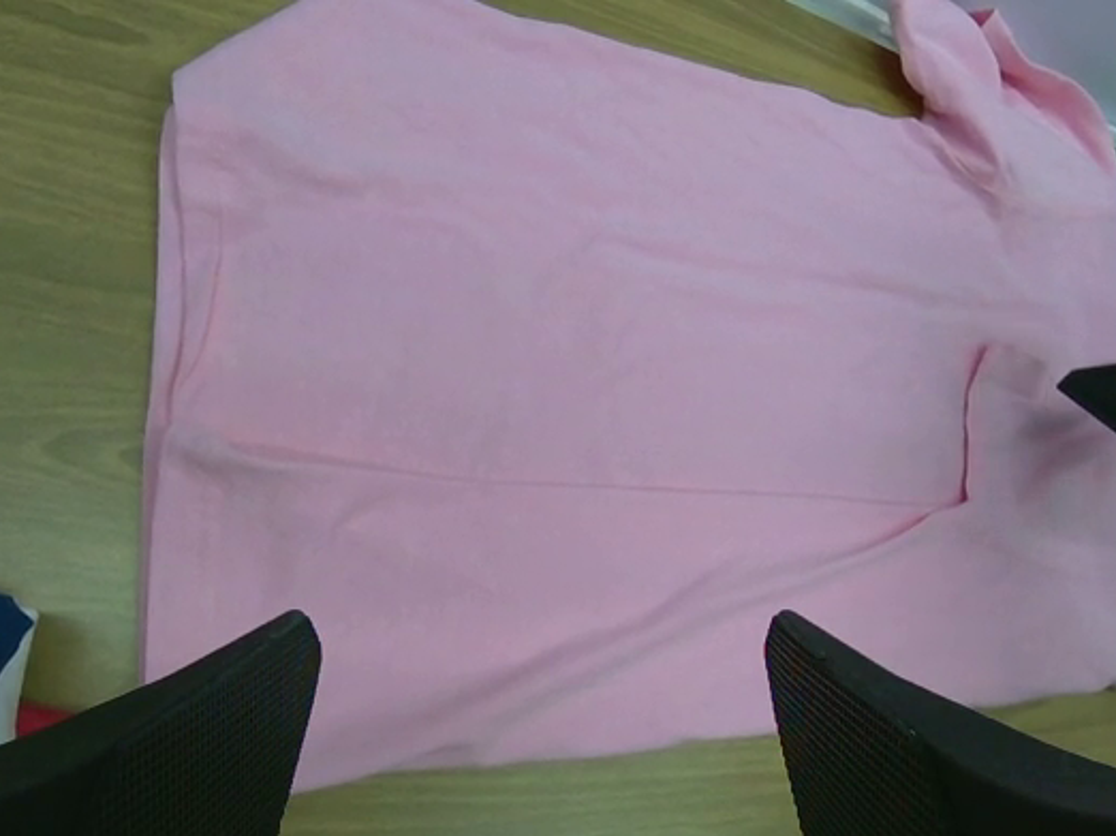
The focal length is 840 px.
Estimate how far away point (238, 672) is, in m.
0.115
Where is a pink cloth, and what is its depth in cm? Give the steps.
Pixel: (578, 351)
Endpoints: (631, 49), (706, 736)
Span in the image = sqrt((706 - 631)^2 + (736 - 49)^2) = 691 px
True span ≈ 33.5 cm
Depth = focal length * true span / span in the image = 840 * 33.5 / 691 = 40.7 cm
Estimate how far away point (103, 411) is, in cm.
29.6
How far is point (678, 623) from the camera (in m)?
0.380
